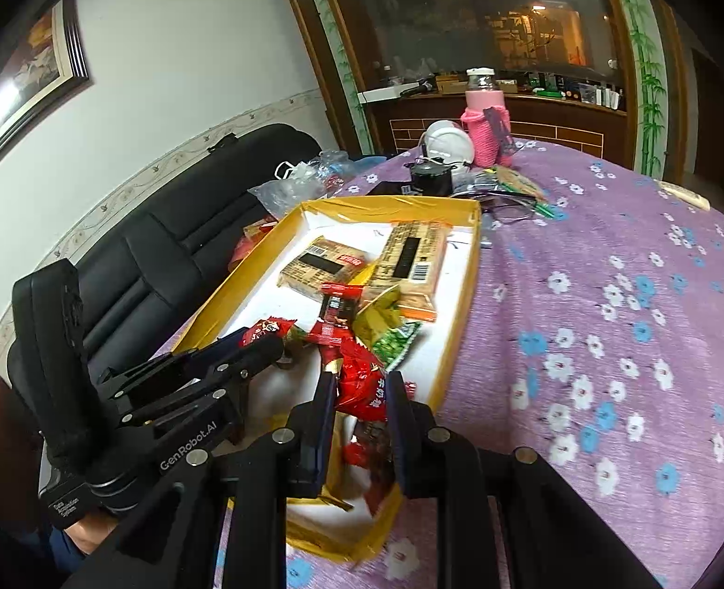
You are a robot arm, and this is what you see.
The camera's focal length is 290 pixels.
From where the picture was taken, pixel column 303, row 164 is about 1147 mm away.
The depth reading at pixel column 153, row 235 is 846 mm.
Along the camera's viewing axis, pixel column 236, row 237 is 1028 mm out.
